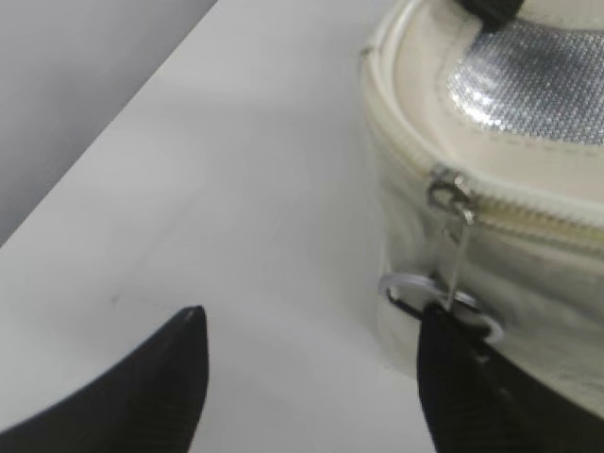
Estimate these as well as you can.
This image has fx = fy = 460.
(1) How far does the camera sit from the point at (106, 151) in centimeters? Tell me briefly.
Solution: Roughly 25.6cm.
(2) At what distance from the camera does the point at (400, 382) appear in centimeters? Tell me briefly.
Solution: 18.3cm, roughly.
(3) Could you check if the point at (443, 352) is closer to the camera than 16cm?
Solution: Yes.
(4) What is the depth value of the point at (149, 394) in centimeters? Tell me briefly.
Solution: I'd estimate 8.1cm.
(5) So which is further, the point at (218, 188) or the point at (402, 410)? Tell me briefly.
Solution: The point at (218, 188) is the farther one.
